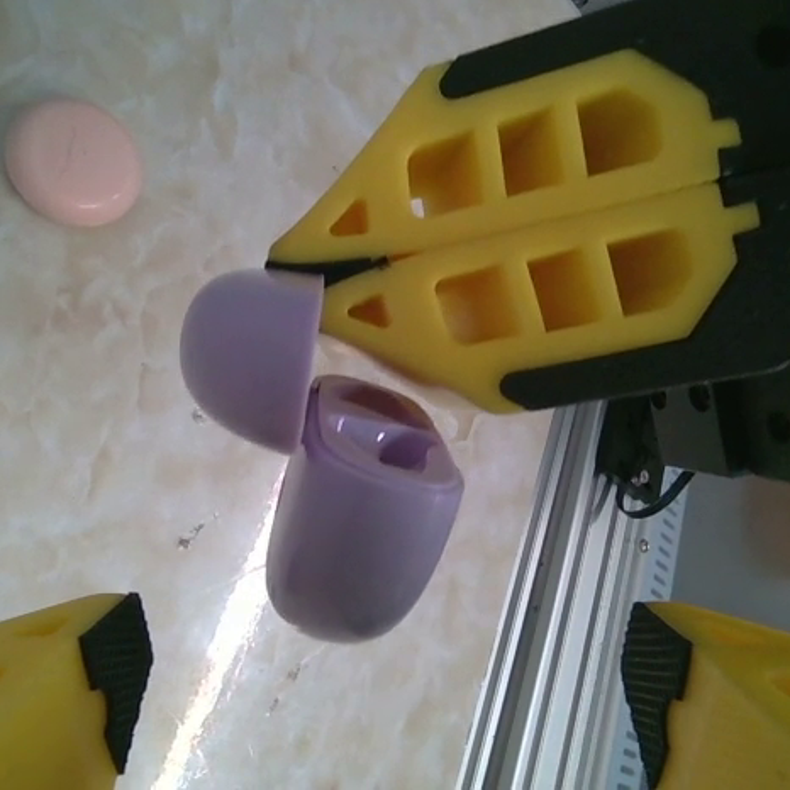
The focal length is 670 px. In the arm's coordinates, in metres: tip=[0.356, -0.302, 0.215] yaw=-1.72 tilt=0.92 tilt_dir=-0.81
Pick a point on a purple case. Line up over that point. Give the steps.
Purple case: pixel (361, 526)
Where the gripper would land: (51, 571)
Offset right in the image ≈ -0.014 m (measured in the arm's xy plane; from this camera angle, the point appears right of the landing spot)
Offset up in the image ≈ 0.014 m
Image right, in the arm's axes = (cos(yaw), sin(yaw)) = (cos(-1.72), sin(-1.72)) = (-0.149, -0.989)
Image up, in the arm's axes = (-sin(yaw), cos(yaw)) = (0.989, -0.149)
Move = offset right × image right + offset up × image up = -0.014 × (-0.149, -0.989) + 0.014 × (0.989, -0.149) = (0.016, 0.012) m
Target = tip + move = (0.356, -0.302) + (0.016, 0.012) = (0.372, -0.290) m
Length of the move = √(0.016² + 0.012²) = 0.02000 m
Lined up before moving (within 0.02 m)? 0.02000 ≥ 0.02, so no
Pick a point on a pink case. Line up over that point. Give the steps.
Pink case: pixel (73, 161)
Where the gripper would land: (51, 571)
Offset right in the image ≈ -0.013 m (measured in the arm's xy plane; from this camera angle, the point appears right of the landing spot)
Offset up in the image ≈ 0.150 m
Image right, in the arm's axes = (cos(yaw), sin(yaw)) = (cos(-1.72), sin(-1.72)) = (-0.149, -0.989)
Image up, in the arm's axes = (-sin(yaw), cos(yaw)) = (0.989, -0.149)
Move = offset right × image right + offset up × image up = -0.013 × (-0.149, -0.989) + 0.150 × (0.989, -0.149) = (0.150, -0.009) m
Target = tip + move = (0.356, -0.302) + (0.150, -0.009) = (0.506, -0.311) m
Length of the move = √(0.150² + (-0.009)²) = 0.150 m
Lined up before moving (within 0.02 m)? 0.150 ≥ 0.02, so no
